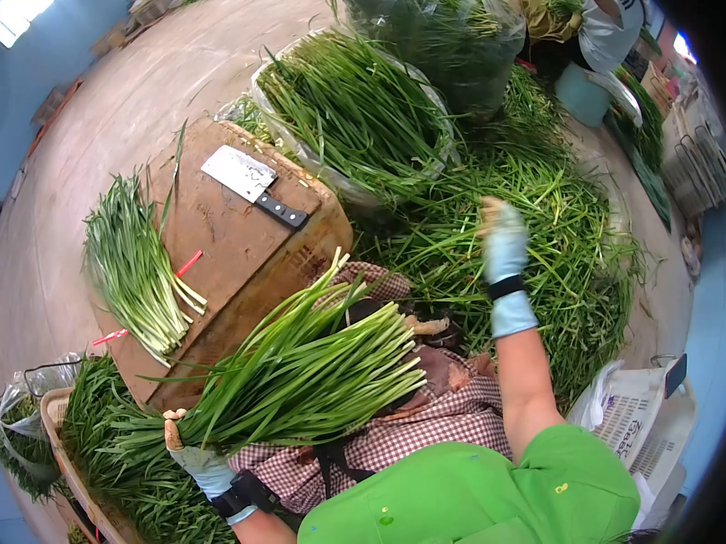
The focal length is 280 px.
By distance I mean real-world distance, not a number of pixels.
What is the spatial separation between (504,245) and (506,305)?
3.20 inches

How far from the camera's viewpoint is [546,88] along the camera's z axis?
0.881m

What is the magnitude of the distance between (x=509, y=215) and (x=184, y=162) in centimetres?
62.7

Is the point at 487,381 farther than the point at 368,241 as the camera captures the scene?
No

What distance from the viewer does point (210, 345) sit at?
0.417m

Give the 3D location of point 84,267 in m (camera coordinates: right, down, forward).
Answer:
(-0.685, -0.013, 0.429)

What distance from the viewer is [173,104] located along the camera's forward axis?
1.052m

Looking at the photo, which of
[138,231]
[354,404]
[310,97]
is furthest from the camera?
[310,97]

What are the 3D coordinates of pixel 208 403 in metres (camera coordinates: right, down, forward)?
(-0.182, 0.161, 0.270)

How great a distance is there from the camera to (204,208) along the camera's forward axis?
43.9 centimetres

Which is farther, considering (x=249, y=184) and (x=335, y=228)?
(x=335, y=228)

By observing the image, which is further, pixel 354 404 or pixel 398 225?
pixel 398 225

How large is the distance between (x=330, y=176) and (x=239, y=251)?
0.269 m

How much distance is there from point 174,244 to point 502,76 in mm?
1037

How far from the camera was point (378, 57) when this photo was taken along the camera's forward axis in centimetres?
55.1

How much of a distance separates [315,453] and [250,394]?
0.635ft

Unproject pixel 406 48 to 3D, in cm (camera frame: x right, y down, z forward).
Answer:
(15.4, -64.6, 60.8)

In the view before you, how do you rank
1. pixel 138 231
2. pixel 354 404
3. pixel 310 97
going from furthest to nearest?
pixel 310 97, pixel 138 231, pixel 354 404

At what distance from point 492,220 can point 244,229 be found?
39.0 cm

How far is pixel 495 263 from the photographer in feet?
1.169

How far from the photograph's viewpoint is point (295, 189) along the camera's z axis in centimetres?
43.4

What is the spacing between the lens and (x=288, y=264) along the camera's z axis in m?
0.455

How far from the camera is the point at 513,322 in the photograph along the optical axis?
33.0 centimetres
